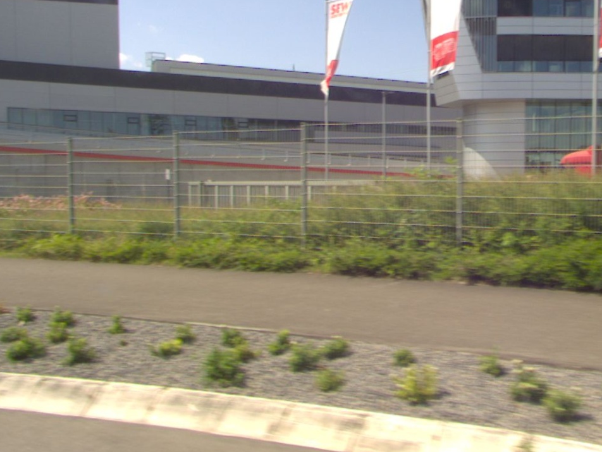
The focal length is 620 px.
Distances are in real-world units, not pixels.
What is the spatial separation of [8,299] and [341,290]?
4029 mm

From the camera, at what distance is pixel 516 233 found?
818 centimetres

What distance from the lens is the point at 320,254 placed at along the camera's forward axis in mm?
9401

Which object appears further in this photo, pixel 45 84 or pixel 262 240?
pixel 45 84

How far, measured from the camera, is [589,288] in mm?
6775

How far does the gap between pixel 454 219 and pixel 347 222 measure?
1663mm

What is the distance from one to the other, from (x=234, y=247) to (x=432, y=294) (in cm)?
378

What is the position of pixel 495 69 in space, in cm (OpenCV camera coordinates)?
(1472, -1145, 4506)

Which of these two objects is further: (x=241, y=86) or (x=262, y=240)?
(x=241, y=86)

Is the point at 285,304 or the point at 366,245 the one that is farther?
the point at 366,245

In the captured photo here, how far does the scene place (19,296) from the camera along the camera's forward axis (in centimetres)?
852

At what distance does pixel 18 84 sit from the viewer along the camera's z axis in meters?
68.1

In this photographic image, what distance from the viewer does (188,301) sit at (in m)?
7.72

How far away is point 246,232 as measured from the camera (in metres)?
10.5

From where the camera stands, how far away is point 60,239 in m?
12.0

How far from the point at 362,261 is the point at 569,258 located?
286cm

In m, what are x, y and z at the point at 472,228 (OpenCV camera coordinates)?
(2.39, 0.05, 8.39)

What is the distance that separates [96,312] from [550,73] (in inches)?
1730

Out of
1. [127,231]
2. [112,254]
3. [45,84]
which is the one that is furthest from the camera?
[45,84]

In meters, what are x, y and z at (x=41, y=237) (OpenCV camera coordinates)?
(-4.82, 0.18, 12.99)

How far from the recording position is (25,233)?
13370 mm

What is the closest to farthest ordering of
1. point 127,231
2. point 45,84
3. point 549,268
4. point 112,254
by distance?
point 549,268 < point 112,254 < point 127,231 < point 45,84

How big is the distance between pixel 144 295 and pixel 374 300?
291 cm
